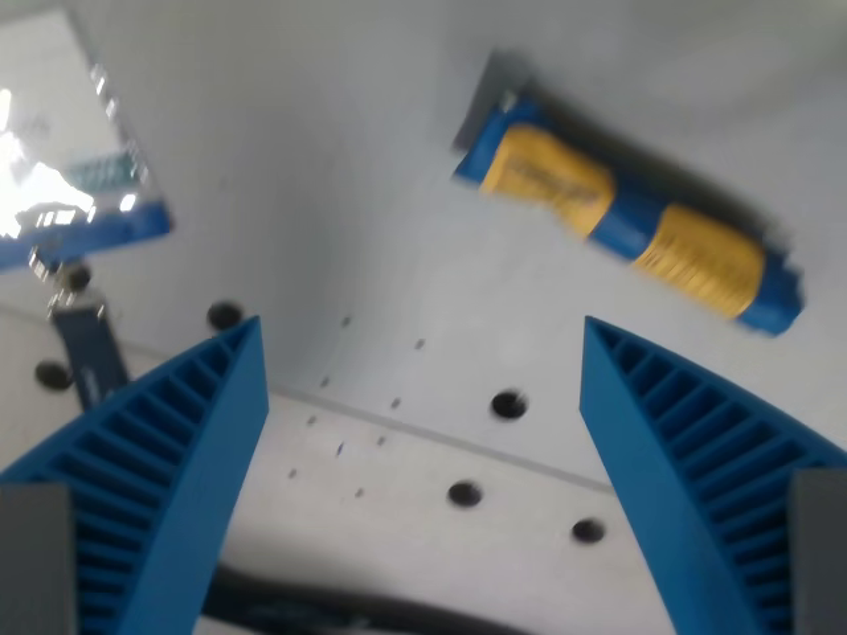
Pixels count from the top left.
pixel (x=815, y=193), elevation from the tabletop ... 0.0 centimeters
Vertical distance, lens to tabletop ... 32.6 centimeters
